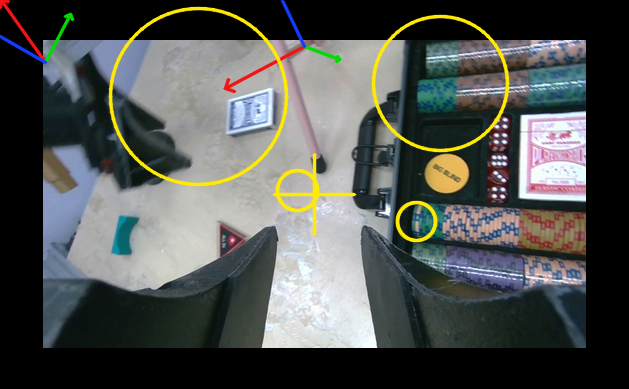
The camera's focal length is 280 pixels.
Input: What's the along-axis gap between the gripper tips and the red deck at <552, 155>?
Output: 5.4 inches
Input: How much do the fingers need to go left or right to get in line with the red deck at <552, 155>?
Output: 9.3 inches to the right
